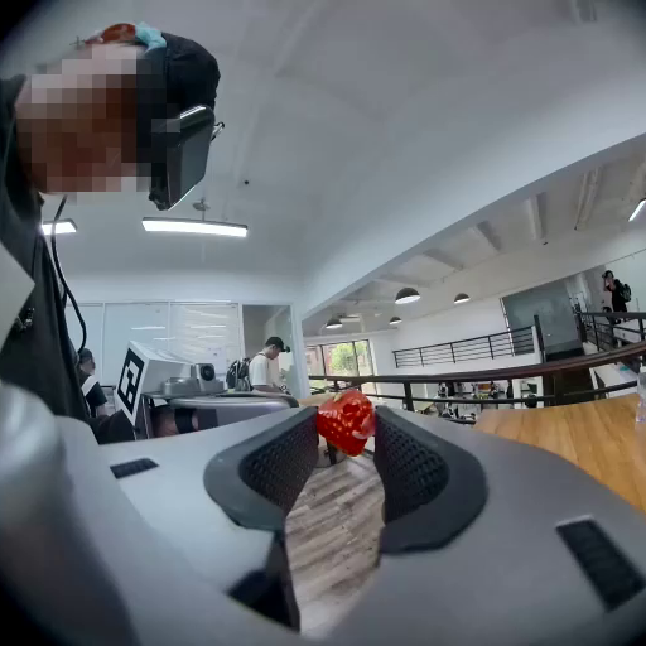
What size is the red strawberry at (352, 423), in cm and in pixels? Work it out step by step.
Physical span ≈ 3.1 cm
Endpoints: (323, 403), (371, 436)
Span in the image = sqrt((371 - 323)^2 + (436 - 403)^2) = 58 px
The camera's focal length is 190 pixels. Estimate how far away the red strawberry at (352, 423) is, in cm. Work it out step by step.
Depth = focal length * physical span / span in the image = 190 * 3.1 / 58 = 10.2 cm
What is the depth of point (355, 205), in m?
1.58
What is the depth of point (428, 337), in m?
4.94
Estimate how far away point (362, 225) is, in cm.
150.1
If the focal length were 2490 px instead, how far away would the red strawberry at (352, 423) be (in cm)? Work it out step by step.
Depth = focal length * physical span / span in the image = 2490 * 3.1 / 58 = 133.1 cm
